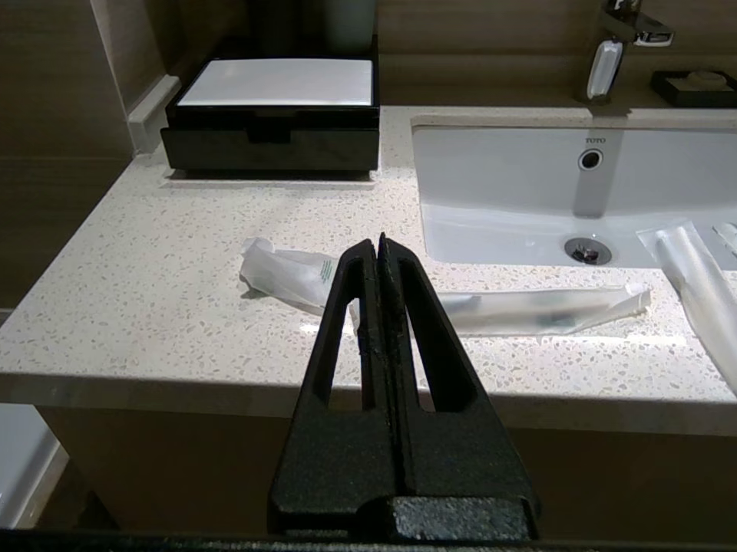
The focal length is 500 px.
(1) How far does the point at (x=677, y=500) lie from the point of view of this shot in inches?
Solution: 16.5 in
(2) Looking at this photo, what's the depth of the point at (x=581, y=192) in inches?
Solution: 28.3 in
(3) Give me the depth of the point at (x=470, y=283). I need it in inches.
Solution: 15.8 in
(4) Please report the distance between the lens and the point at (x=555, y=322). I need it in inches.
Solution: 14.3 in
